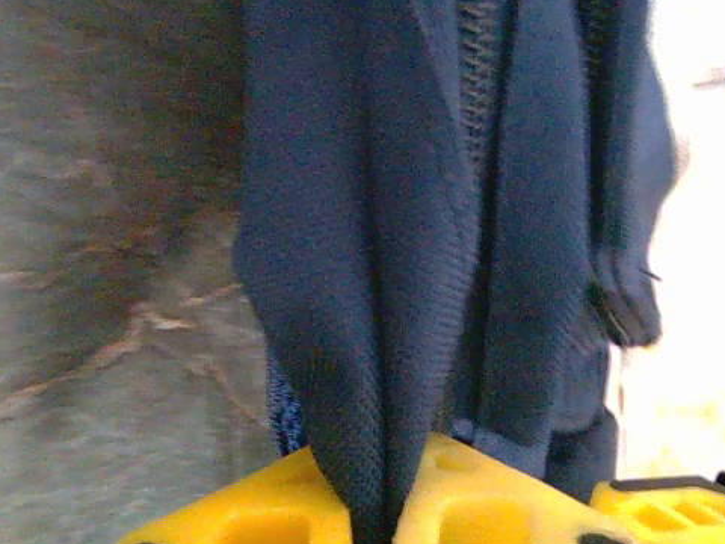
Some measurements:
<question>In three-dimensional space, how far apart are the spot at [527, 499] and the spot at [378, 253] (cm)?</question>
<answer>About 3.4 cm.</answer>
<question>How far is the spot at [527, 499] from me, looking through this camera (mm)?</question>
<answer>About 71 mm.</answer>
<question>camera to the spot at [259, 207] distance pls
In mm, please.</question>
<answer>About 73 mm.</answer>
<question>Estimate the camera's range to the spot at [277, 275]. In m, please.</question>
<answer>About 0.072 m.</answer>
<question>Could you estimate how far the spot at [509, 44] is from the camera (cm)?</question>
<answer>About 9.4 cm.</answer>
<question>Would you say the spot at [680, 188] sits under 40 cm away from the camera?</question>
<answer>No.</answer>
